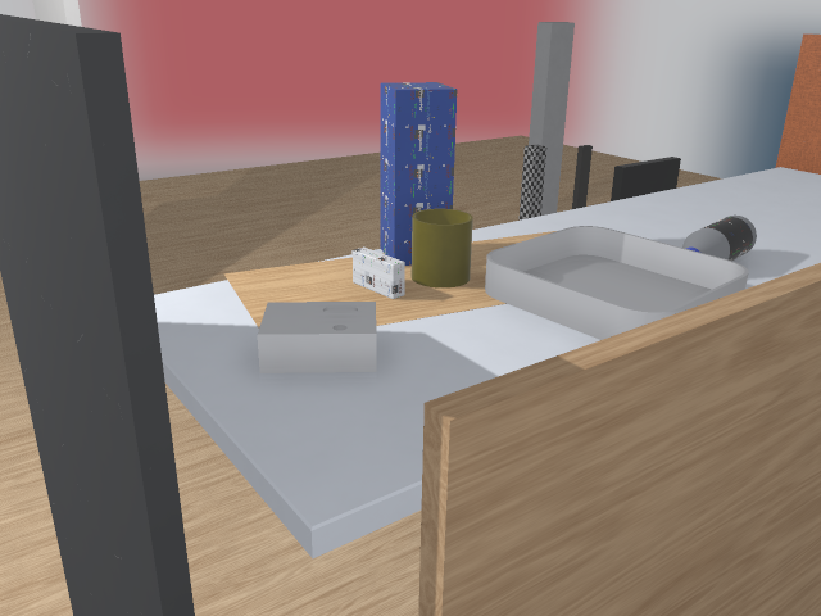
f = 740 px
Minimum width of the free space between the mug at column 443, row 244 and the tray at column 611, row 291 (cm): 2.8
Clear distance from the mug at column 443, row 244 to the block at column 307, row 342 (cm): 17.2
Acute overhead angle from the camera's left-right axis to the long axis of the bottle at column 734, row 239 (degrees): 46
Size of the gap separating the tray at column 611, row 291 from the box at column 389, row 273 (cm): 10.9
